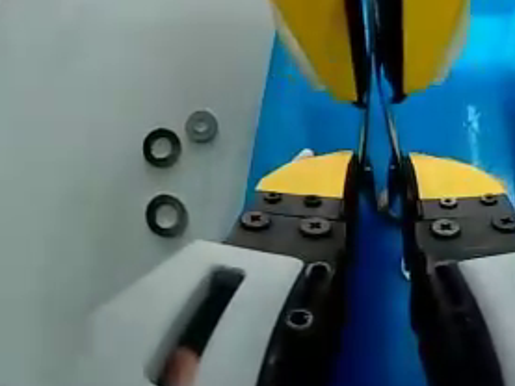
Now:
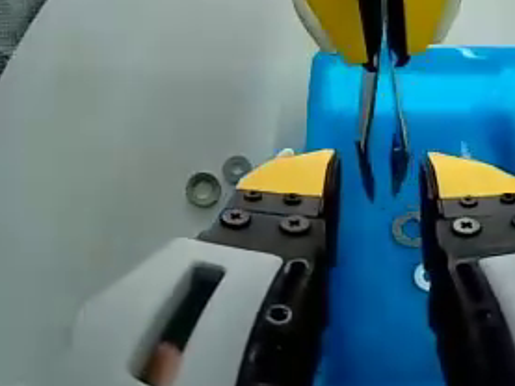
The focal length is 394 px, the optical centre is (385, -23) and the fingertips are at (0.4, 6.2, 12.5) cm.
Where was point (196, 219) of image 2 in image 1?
[155, 177]
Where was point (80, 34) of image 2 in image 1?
out of view
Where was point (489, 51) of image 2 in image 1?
out of view
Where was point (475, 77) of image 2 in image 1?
[488, 18]
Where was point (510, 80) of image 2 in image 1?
out of view
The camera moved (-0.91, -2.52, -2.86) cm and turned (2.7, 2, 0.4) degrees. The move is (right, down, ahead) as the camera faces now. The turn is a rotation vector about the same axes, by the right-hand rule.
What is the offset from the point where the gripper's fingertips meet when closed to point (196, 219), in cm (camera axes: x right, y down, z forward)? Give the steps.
Match in image 1: (155, 177)
Lens distortion: too large to triangulate
Estimated depth ≈ 15.1 cm
Right of the camera ≈ -9.3 cm
Down from the camera ≈ 12.0 cm
From the fingertips = (right, down, depth) - fingertips = (-9.3, 12.0, 15.1) - (0.4, 6.2, 12.5) = (-9.7, 5.8, 2.6) cm
Would the fingertips close on that exact spot? no
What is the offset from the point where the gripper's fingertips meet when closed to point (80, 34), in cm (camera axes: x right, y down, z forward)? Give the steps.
Match in image 1: out of view, so can't triangulate
Estimated depth ≈ 22.8 cm
Right of the camera ≈ -22.8 cm
Down from the camera ≈ 4.2 cm
From the fingertips = (right, down, depth) - fingertips = (-22.8, 4.2, 22.8) - (0.4, 6.2, 12.5) = (-23.2, -2.0, 10.3) cm
Would the fingertips close on that exact spot? no
